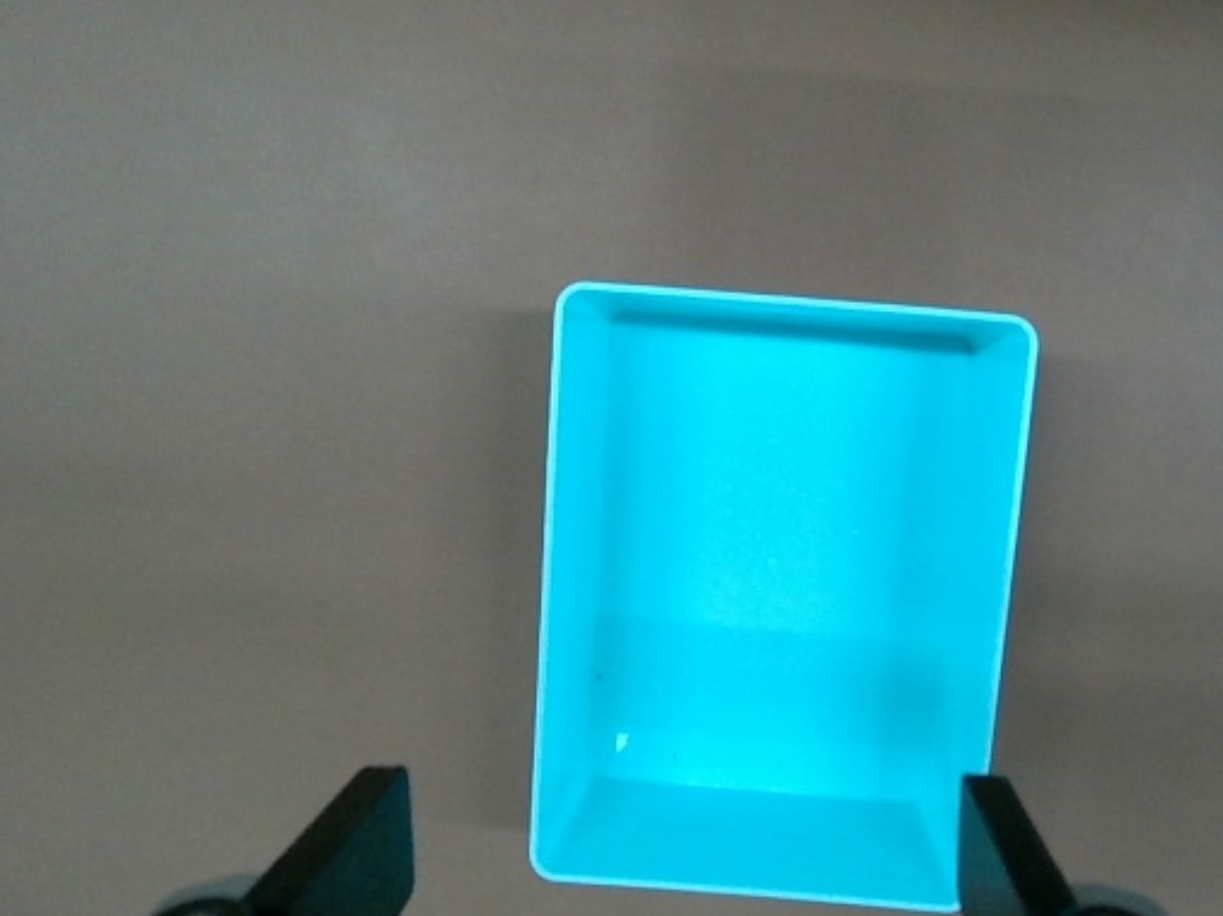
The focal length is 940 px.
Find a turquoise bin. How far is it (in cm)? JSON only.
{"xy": [784, 474], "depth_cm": 57.8}
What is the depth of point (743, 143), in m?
0.556
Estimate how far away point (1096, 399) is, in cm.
56.9
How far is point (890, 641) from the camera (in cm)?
58.9
